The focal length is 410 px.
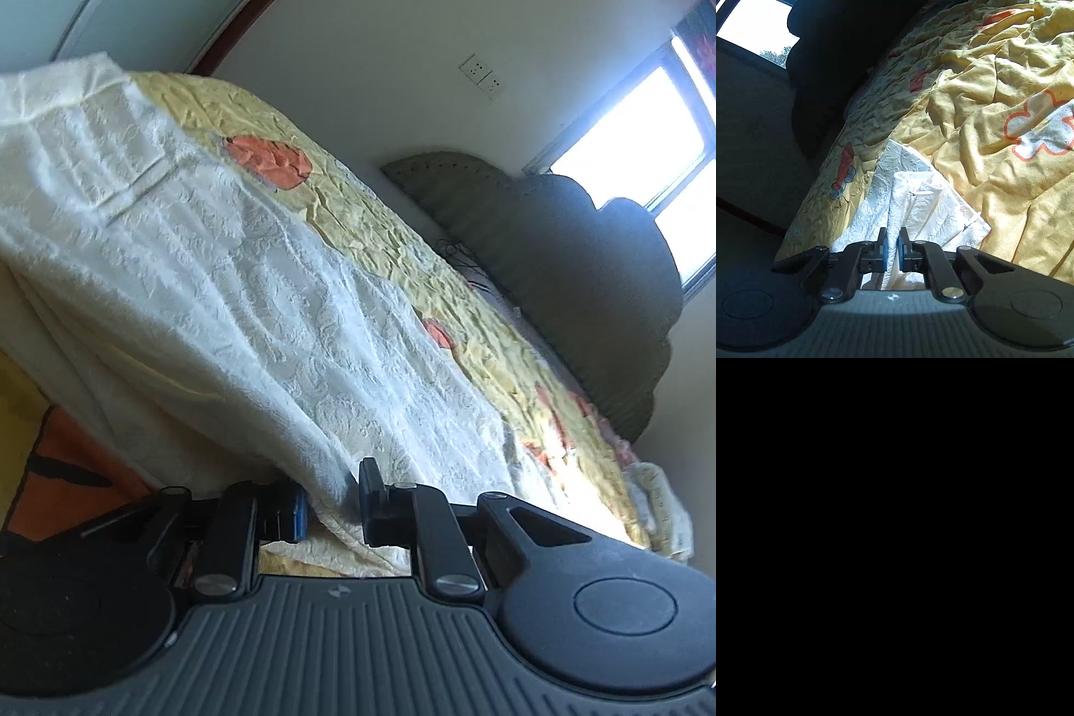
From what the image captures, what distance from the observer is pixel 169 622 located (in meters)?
0.047

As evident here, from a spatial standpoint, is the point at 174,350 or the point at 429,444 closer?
the point at 174,350

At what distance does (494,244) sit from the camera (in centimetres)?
154.8

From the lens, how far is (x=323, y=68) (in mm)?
1218

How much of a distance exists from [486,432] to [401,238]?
1.302 ft

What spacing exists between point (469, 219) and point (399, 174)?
322 millimetres

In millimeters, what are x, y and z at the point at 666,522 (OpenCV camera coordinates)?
(977, 502, 937)

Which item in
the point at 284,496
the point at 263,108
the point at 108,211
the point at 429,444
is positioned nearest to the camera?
the point at 284,496

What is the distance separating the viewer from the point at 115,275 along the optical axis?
106 millimetres

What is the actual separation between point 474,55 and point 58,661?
1699mm

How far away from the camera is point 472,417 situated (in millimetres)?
329

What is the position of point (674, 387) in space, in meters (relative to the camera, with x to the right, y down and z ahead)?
(2.027, 0.170, 2.044)

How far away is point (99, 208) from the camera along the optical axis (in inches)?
5.61

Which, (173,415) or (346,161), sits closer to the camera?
(173,415)

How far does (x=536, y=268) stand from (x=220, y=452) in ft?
5.666

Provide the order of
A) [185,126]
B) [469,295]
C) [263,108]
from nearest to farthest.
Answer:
[185,126] → [263,108] → [469,295]

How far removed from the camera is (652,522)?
0.957 meters

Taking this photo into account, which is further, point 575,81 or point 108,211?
point 575,81

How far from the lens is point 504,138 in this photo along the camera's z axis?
52.92 inches

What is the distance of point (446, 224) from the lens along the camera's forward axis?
1509 millimetres

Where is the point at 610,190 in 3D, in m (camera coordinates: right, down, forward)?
(1.157, -0.768, 1.497)

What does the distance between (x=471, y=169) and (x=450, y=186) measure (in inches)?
4.24

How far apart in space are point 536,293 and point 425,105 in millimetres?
906
